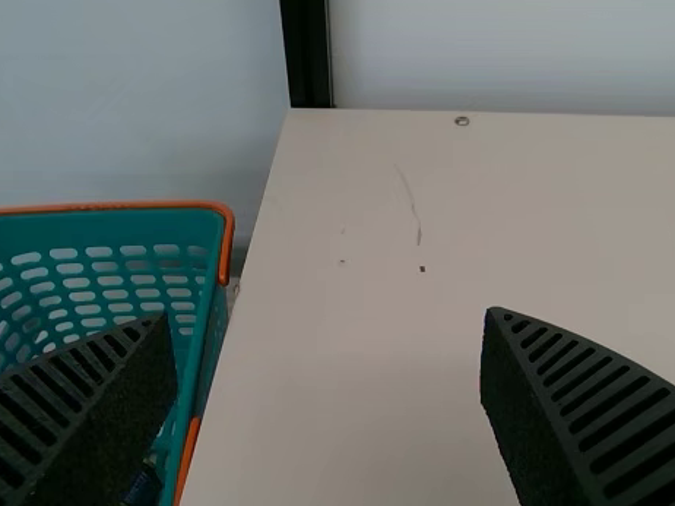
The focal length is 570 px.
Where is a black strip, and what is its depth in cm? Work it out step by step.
Pixel: (316, 78)
Endpoints: (284, 43), (329, 41)
Apparent size = √((329 - 284)² + (43 - 41)²) = 45 px
Actual size ≈ 4.1 cm
Depth = focal length · actual size / apparent size = 570 · 4.1 / 45 = 51.9 cm
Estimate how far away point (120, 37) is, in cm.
56.2
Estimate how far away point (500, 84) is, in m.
0.57
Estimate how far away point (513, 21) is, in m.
0.53
